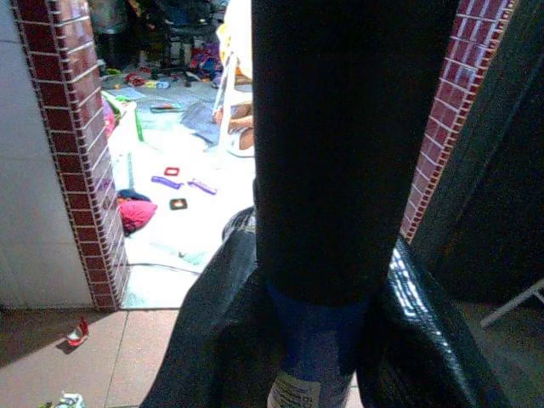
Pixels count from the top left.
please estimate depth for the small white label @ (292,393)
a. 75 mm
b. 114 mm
a
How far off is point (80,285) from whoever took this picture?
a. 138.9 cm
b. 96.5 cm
b
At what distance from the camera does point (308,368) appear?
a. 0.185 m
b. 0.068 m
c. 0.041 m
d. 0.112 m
b
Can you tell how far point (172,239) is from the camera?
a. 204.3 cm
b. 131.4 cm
b
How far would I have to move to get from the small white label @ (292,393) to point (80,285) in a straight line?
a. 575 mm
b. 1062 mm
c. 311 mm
b
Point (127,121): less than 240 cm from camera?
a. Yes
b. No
a
